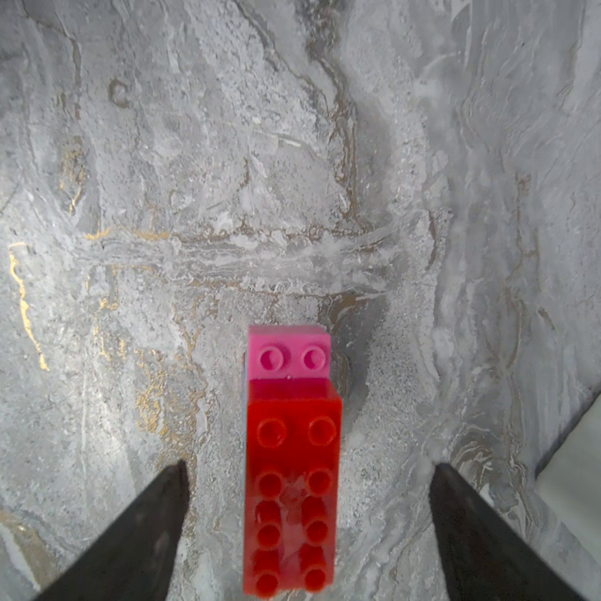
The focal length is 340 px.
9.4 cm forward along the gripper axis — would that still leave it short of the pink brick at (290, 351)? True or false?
false
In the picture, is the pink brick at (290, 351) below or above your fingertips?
above
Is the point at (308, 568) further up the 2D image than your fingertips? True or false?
false
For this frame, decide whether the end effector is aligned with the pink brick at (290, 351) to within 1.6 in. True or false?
true
